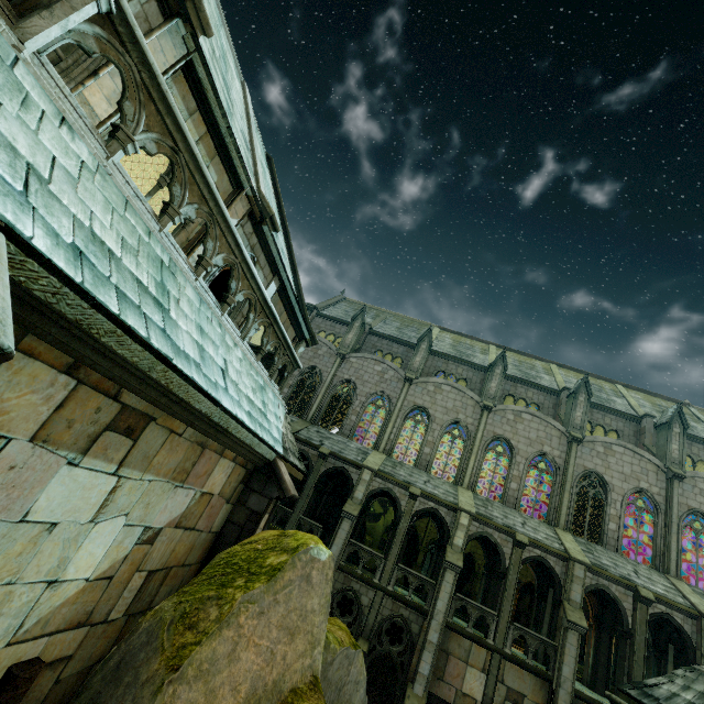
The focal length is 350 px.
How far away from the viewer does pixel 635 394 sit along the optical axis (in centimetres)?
3297

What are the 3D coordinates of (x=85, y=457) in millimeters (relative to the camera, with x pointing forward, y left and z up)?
(3648, 2765, -1089)

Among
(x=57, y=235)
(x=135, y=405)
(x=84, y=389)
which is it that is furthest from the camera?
(x=135, y=405)

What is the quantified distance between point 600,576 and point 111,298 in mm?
24949

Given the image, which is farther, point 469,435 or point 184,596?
point 469,435

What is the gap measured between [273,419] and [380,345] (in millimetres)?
25607

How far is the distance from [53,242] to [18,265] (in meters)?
0.31

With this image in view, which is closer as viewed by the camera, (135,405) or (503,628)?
(135,405)

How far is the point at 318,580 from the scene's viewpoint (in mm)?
5262

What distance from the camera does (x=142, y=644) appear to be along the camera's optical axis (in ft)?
13.1

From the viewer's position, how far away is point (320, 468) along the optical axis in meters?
22.1

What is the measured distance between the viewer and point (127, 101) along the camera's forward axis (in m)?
3.80

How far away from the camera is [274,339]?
8.54 metres

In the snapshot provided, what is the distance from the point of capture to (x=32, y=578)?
3.54m

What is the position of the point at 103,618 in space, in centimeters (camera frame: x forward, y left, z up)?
(473, 333, -358)

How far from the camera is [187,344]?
446 centimetres

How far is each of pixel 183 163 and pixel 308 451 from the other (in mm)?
20511

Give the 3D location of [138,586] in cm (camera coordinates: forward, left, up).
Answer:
(519, 316, -346)

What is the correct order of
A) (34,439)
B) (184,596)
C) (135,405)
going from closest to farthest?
(34,439) → (135,405) → (184,596)

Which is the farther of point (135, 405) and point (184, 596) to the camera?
point (184, 596)

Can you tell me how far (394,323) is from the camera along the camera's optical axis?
37594 millimetres

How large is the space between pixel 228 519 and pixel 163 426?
11.6 feet

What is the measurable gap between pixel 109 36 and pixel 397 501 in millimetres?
22024
